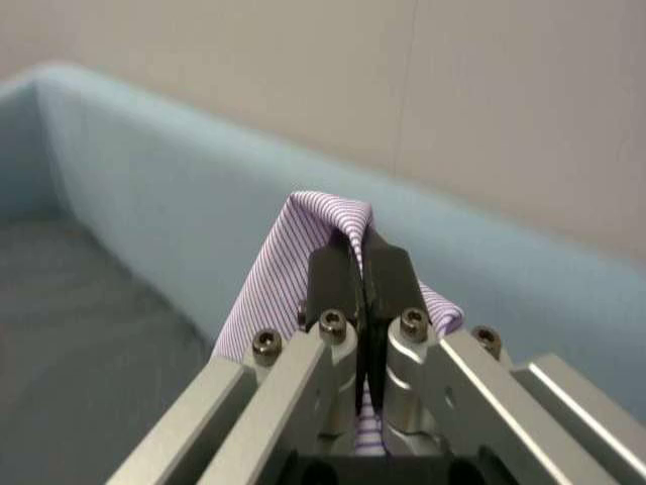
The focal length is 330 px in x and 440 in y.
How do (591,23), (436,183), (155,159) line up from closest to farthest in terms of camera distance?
(591,23), (436,183), (155,159)

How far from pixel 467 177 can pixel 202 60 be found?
1.978ft

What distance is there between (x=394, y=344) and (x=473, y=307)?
0.371 metres

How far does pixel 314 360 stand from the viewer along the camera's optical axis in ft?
0.250

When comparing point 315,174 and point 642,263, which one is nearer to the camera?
point 642,263

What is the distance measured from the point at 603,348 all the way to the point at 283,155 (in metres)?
0.487

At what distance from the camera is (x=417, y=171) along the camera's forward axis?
0.525 metres

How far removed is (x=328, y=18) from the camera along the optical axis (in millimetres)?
544

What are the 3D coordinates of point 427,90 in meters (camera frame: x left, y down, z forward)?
(-0.160, -0.172, 0.484)

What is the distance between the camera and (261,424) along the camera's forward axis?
2.41 inches

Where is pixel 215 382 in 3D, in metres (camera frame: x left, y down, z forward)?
(0.023, 0.023, 0.072)

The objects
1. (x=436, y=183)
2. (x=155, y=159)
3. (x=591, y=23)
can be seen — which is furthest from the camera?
(x=155, y=159)

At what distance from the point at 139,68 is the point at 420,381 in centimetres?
104.1

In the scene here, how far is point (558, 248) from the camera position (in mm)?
396

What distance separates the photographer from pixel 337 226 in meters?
0.134

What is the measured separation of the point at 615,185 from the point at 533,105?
0.118m

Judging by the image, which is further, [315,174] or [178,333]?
[178,333]

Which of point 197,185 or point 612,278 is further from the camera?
point 197,185

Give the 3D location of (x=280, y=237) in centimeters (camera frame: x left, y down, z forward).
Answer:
(1.7, -0.2, 14.4)

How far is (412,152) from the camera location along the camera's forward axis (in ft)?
1.713

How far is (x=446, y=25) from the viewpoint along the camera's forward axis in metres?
0.448

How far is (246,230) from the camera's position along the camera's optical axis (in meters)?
0.627

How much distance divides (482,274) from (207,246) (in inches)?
21.43
